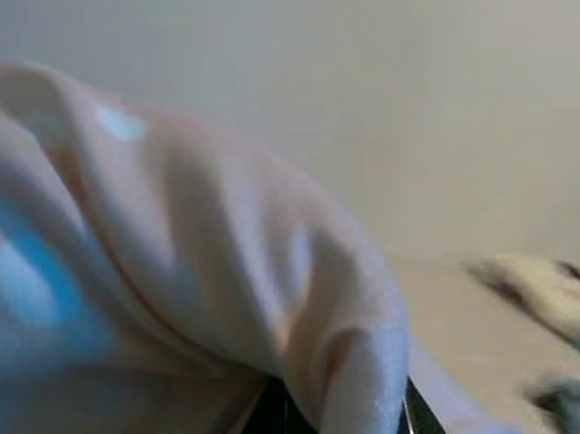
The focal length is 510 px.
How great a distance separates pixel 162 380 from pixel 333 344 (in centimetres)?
3.9

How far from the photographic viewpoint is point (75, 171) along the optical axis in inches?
3.22

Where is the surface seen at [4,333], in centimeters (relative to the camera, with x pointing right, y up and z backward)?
(-4.4, -1.8, -7.7)

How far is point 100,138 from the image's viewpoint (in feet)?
0.279

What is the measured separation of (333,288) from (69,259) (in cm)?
4.1

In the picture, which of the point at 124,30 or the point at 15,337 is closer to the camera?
the point at 15,337

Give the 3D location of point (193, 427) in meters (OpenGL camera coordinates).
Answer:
(-0.017, -0.037, -0.088)

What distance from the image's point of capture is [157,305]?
8.0cm

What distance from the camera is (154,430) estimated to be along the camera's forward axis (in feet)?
0.295

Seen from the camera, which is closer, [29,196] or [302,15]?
[29,196]

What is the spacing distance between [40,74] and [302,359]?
71 millimetres

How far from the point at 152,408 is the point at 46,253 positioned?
0.034 m

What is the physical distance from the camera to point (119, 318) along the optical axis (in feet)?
0.275

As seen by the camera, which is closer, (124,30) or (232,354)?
(232,354)

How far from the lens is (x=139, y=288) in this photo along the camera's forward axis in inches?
3.16

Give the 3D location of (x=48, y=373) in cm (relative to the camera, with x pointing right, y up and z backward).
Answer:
(-4.1, -2.6, -8.4)

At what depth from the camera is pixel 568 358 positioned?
1.000 m

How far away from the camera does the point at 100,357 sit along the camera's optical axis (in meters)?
0.085

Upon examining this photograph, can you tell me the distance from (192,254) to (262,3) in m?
0.896

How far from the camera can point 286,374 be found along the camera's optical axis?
71 millimetres

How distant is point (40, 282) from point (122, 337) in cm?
1.6
